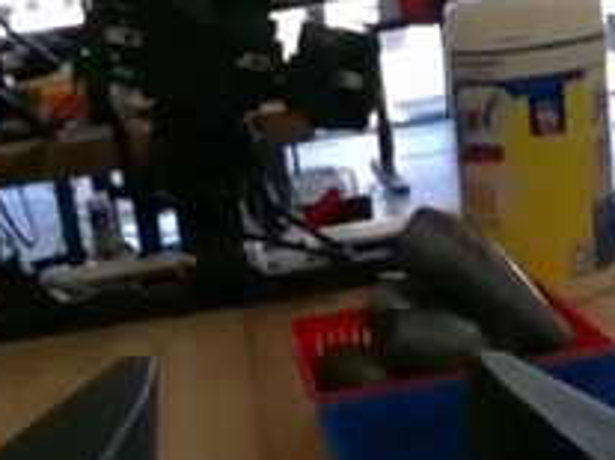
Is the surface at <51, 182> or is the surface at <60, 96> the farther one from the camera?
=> The surface at <60, 96>
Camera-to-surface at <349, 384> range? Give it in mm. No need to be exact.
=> 504 mm
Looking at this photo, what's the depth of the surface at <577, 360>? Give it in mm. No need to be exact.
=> 469 mm
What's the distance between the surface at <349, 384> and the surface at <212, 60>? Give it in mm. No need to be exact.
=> 216 mm
